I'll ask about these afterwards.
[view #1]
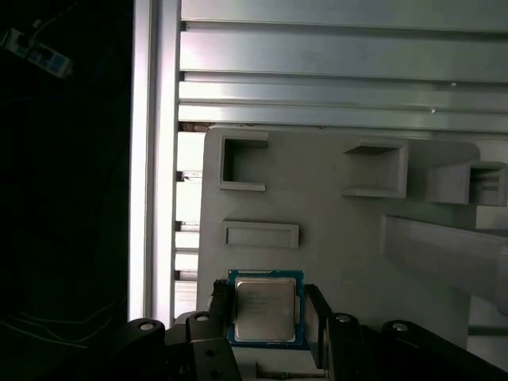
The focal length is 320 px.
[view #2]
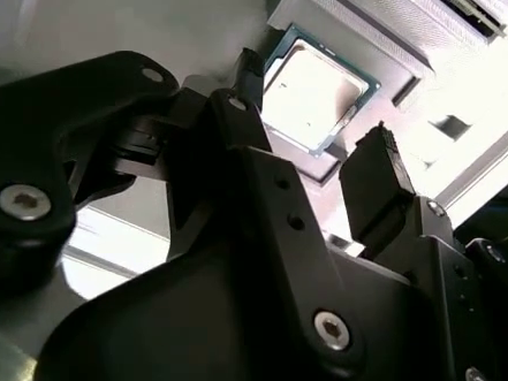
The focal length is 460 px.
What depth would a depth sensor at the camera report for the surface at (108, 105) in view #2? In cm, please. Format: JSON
{"estimate_cm": 9.4}
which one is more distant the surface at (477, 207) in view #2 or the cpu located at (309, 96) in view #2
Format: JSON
{"estimate": "surface at (477, 207) in view #2"}
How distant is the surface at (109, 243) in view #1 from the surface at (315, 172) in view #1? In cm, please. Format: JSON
{"estimate_cm": 101.7}
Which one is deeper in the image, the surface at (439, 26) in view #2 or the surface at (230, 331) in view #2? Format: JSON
{"estimate": "surface at (439, 26) in view #2"}
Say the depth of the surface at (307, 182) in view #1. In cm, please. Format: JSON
{"estimate_cm": 24.5}
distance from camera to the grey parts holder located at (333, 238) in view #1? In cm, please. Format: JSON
{"estimate_cm": 24.6}
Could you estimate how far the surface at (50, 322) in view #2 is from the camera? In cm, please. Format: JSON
{"estimate_cm": 6.6}
